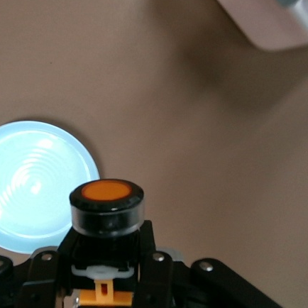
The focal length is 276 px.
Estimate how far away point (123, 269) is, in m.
0.11
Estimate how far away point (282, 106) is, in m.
0.41
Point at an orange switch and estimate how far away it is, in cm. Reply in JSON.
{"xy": [106, 205], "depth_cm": 11.9}
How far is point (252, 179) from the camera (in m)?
0.42
